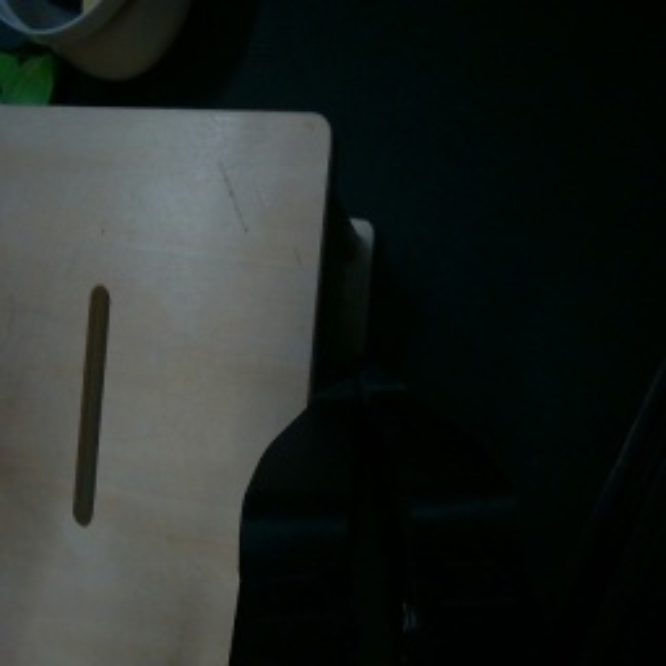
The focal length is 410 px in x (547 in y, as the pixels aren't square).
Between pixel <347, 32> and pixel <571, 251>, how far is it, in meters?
0.135 m
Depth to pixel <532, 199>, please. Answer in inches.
7.1 in
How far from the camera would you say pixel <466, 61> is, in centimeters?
19.1 cm
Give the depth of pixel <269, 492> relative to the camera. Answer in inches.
2.9 in
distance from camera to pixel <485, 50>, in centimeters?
19.0 cm
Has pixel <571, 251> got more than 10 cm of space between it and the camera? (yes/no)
Yes
